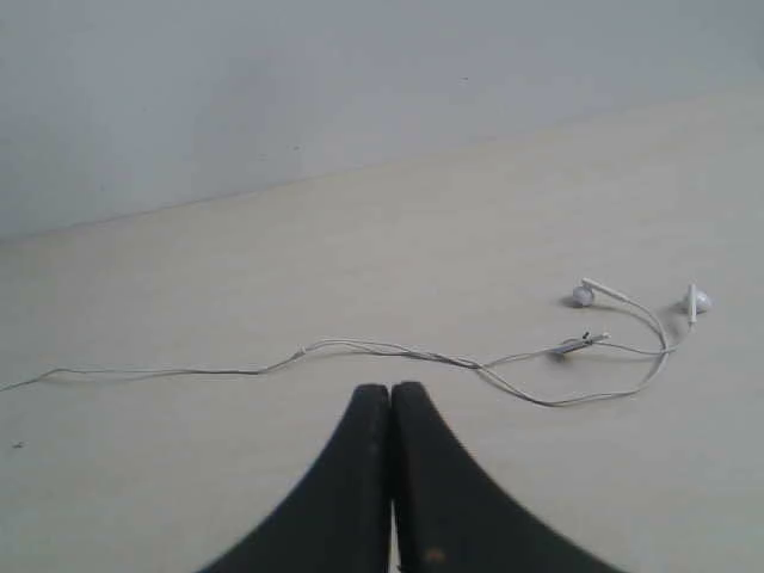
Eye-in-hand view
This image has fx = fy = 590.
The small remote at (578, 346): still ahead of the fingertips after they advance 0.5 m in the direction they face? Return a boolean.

False

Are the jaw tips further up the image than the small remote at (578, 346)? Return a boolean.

False

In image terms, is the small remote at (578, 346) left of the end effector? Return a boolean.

False

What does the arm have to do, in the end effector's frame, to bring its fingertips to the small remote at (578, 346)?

Right by 0.130 m, then down by 0.111 m, then forward by 0.238 m

